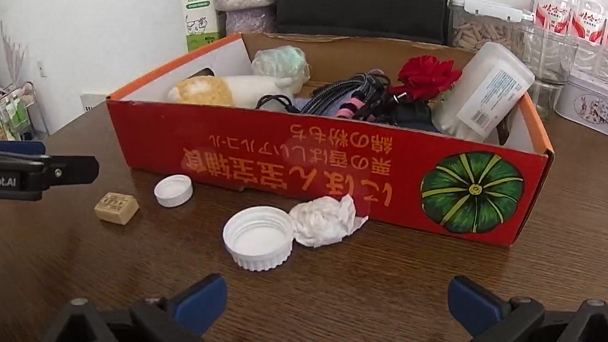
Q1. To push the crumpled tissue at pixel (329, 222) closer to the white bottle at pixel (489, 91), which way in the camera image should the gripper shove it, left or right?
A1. right

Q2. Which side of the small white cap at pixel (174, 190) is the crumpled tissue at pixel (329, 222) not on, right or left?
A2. left

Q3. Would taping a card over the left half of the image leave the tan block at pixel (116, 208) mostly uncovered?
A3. no

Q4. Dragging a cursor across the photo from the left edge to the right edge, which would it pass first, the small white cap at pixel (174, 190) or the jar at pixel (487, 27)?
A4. the small white cap

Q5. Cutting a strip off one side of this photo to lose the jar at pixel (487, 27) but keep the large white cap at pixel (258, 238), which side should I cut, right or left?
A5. right

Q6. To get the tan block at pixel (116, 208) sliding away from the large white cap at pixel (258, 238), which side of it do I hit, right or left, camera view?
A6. right

